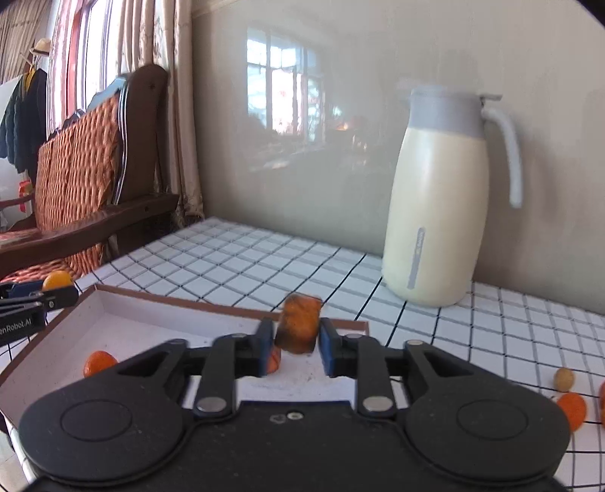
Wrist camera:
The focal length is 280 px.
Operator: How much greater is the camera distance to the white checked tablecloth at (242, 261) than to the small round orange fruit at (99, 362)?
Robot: 25.4 centimetres.
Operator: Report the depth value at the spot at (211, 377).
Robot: 6.8 centimetres.
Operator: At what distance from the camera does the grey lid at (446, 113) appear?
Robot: 24.5 centimetres.
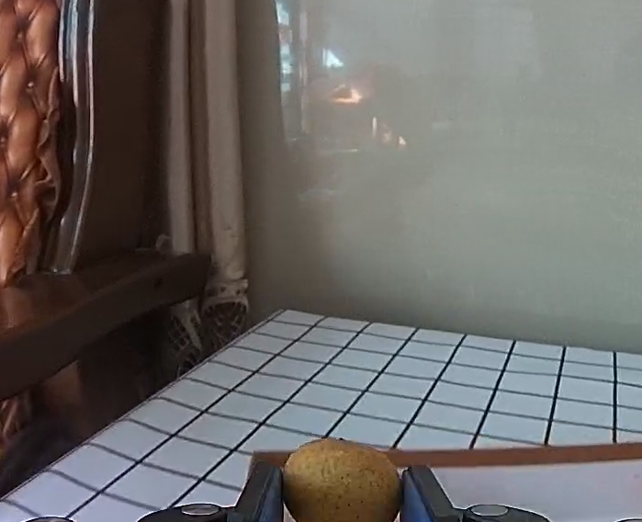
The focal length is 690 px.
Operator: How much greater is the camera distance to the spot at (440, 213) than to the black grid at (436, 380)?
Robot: 13.2 centimetres.
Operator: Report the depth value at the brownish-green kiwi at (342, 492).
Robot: 13.6 centimetres.
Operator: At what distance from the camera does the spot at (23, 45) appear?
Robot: 59.8 centimetres.
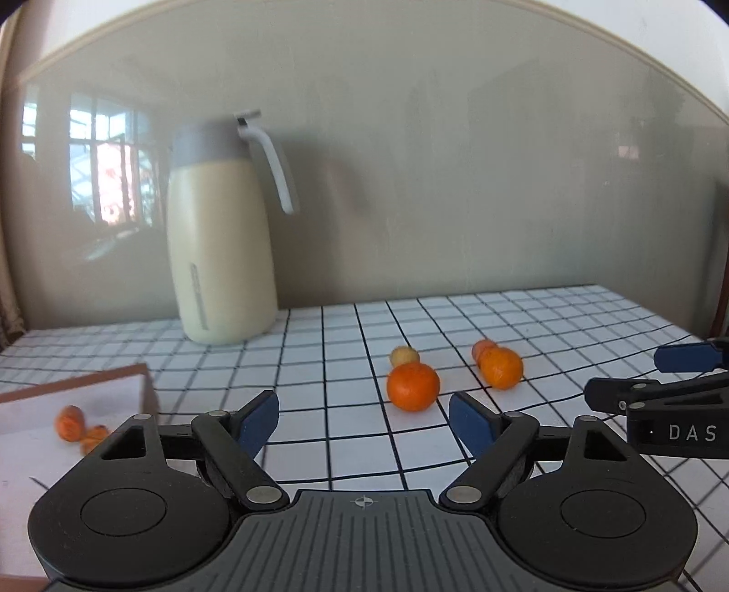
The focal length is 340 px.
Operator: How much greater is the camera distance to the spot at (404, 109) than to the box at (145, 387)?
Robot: 21.1 centimetres.
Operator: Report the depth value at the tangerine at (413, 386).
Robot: 25.3 centimetres.
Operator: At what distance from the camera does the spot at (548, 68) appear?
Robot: 42.2 centimetres.
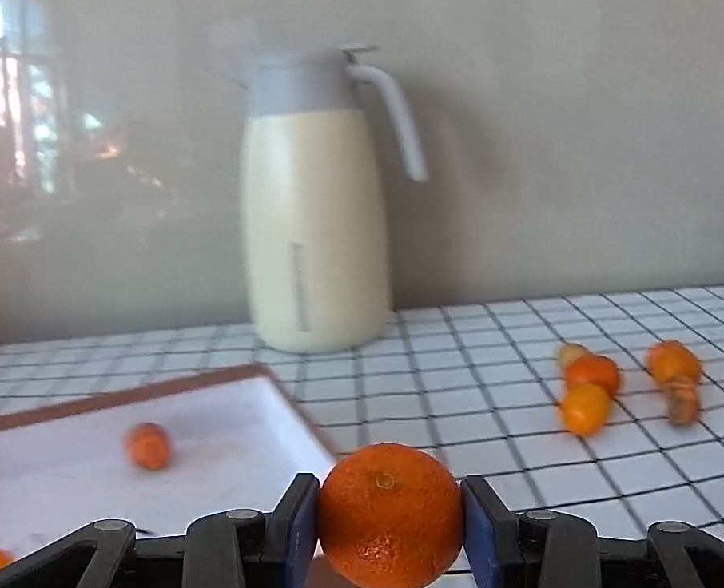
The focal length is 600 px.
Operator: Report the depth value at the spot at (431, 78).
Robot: 61.3 centimetres.
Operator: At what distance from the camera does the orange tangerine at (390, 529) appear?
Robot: 12.1 centimetres.
